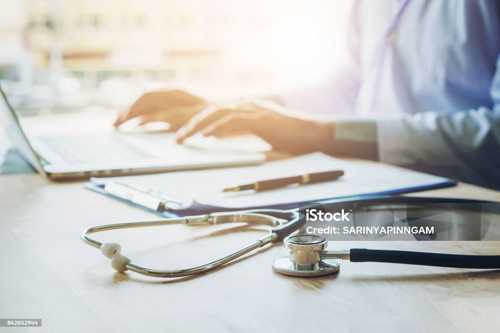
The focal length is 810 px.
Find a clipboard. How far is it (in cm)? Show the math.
Position in the image: (214, 180)
Edges: (87, 187), (452, 180)
Span in pixels = sqrt((452 - 87)**2 + (187 - 180)**2) = 365 px
Real span ~ 35.9 cm
Depth = focal length * real span / span in pixels = 810 * 35.9 / 365 = 79.7 cm
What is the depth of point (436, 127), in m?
0.97
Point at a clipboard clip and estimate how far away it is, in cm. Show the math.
Position in the image: (144, 197)
Edges: (104, 186), (186, 206)
Span in pixels = sqrt((186 - 104)**2 + (206 - 186)**2) = 84 px
Real span ~ 7.6 cm
Depth = focal length * real span / span in pixels = 810 * 7.6 / 84 = 73.3 cm
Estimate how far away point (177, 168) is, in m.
0.89
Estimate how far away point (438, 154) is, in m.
0.97
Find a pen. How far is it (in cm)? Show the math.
Position in the image: (288, 181)
Edges: (222, 190), (342, 173)
Span in pixels = sqrt((342 - 222)**2 + (190 - 173)**2) = 121 px
Real span ~ 11.9 cm
Depth = focal length * real span / span in pixels = 810 * 11.9 / 121 = 79.7 cm
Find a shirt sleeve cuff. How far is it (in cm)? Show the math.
Position in the image: (356, 139)
Edges: (334, 131), (378, 146)
Span in pixels = sqrt((378 - 334)**2 + (146 - 131)**2) = 46 px
Real span ~ 5.7 cm
Depth = focal length * real span / span in pixels = 810 * 5.7 / 46 = 100.4 cm
